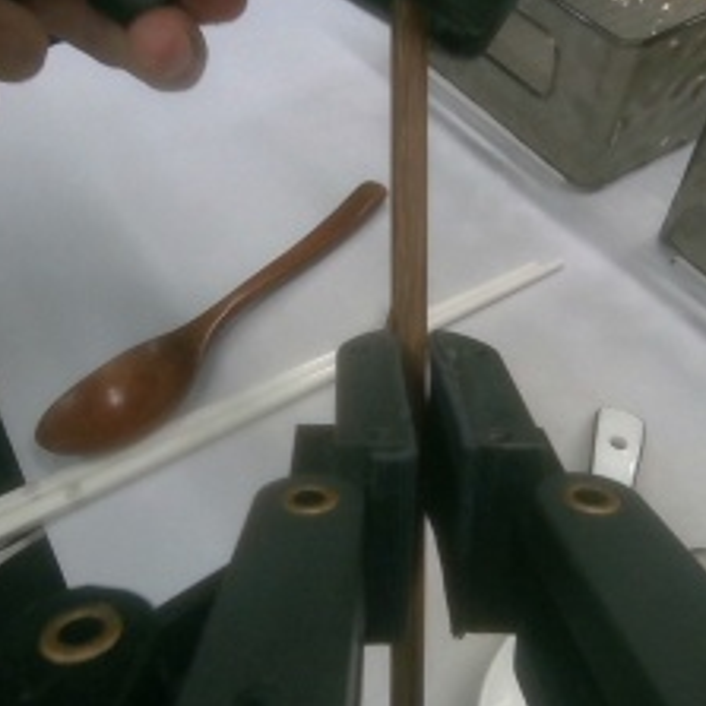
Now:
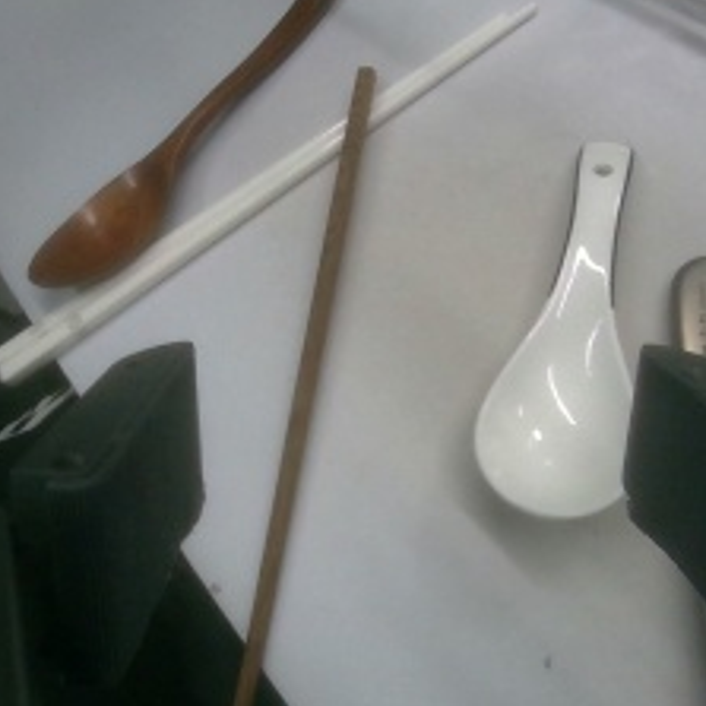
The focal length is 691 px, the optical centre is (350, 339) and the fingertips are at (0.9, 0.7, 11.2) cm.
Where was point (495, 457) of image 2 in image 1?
out of view
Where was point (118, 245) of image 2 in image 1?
[133, 416]
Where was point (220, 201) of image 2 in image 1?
[243, 387]
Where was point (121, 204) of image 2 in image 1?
[142, 372]
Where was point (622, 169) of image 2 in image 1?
[636, 445]
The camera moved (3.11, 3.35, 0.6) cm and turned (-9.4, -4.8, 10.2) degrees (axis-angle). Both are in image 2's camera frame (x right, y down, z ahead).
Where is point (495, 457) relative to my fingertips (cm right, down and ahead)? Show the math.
In image 1: out of view, so can't triangulate
Estimated depth ≈ 18.2 cm
Right of the camera = (x - centre x) * depth / focal length = (495 - 350) * 18.2 / 691 = 3.8 cm
Down from the camera = (y - centre y) * depth / focal length = (457 - 339) * 18.2 / 691 = 3.1 cm
From the fingertips = (right, down, depth) - fingertips = (3.8, 3.1, 18.2) - (0.9, 0.7, 11.2) = (2.9, 2.4, 7.0) cm
Would the fingertips close on that exact spot? no
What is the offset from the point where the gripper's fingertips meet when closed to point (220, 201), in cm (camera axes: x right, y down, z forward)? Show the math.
In image 1: (243, 387)
Lens distortion: small
Corrected for the turn = (243, 387) rotated by (9.4, 4.8, -10.2) degrees = (301, 287)
Shift in y = 287 - 201 = 86 px
Pixels from centre = 287 - 339 = -52 px
Depth = (focal length * move down - pixels from centre * move ahead) / shift = (691 * 3.35 - (-52) * 0.6) / 86 = (2314.85 - (-31.2)) / 86 = 2346.05 / 86 = 27.3 cm
Right of the camera = (x - centre x) * depth / focal length = (220 - 350) * 27.3 / 691 = -5.1 cm
Down from the camera = (y - centre y) * depth / focal length = (201 - 339) * 27.3 / 691 = -5.5 cm
From the fingertips = (right, down, depth) - fingertips = (-5.1, -5.5, 27.3) - (0.9, 0.7, 11.2) = (-6.0, -6.2, 16.1) cm
Would the fingertips close on that exact spot? no
